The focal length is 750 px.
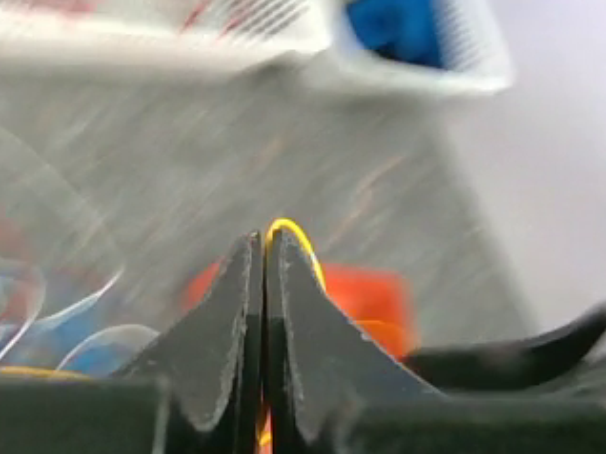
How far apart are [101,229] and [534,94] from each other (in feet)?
1.692

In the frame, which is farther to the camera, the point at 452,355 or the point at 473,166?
the point at 473,166

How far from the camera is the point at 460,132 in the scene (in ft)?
2.992

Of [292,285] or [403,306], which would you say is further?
[403,306]

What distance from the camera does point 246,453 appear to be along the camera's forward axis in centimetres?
6.3

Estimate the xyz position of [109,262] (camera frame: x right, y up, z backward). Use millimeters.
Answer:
(-149, -26, -572)

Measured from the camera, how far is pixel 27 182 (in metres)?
0.556

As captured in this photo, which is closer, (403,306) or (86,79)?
(86,79)

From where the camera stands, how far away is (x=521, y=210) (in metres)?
0.876

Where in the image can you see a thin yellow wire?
(302,239)

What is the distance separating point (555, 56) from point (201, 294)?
49.2 centimetres

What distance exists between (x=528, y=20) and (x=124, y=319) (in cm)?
55.9

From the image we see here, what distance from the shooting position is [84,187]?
58.5 cm

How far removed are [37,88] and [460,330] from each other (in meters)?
0.485

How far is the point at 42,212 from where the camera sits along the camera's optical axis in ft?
1.813

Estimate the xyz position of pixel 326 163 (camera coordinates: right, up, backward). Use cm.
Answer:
(2.4, 6.8, -77.8)

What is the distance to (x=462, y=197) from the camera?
0.905m

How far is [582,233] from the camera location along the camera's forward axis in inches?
32.73
